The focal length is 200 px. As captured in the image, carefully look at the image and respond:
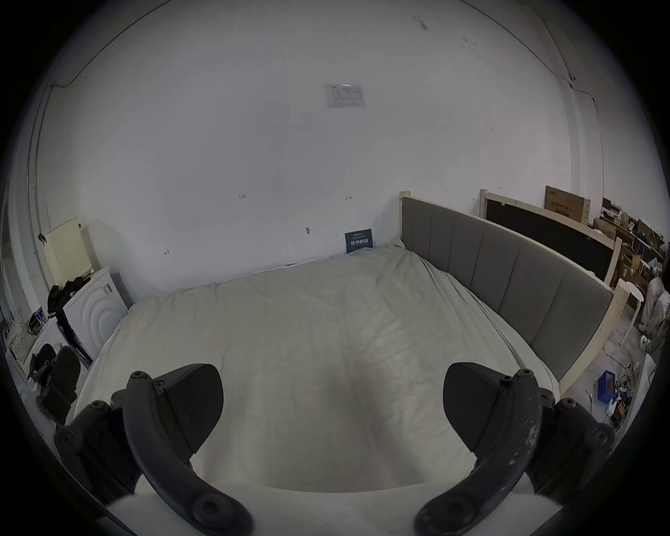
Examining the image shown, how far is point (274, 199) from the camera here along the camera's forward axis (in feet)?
3.468

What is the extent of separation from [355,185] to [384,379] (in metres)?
1.025

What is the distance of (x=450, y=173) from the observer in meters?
1.181

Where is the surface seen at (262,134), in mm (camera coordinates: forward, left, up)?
(884, 399, 737)

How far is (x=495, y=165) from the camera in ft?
3.953

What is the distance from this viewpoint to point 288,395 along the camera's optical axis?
1.487ft

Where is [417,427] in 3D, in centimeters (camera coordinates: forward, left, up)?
(33.2, -18.9, -36.4)

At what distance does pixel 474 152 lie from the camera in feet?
3.704

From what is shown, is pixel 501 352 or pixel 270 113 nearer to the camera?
pixel 501 352

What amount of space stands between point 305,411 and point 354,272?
684mm

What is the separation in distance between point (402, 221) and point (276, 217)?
2.504 feet

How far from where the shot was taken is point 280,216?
110.9cm

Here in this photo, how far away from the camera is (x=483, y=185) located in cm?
126.9

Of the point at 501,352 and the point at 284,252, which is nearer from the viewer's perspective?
the point at 501,352

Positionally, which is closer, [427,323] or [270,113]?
[427,323]

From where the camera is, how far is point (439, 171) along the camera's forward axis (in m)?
1.161

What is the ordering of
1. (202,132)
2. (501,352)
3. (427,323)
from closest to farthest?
(501,352)
(427,323)
(202,132)

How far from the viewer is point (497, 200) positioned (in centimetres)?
115.6

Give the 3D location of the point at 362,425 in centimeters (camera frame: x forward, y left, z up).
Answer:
(36.5, -6.3, -36.6)

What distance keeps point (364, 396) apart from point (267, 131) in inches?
49.21

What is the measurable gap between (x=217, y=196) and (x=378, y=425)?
4.154 feet

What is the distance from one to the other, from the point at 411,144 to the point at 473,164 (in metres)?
0.613

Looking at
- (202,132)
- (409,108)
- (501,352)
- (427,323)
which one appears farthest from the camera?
(409,108)
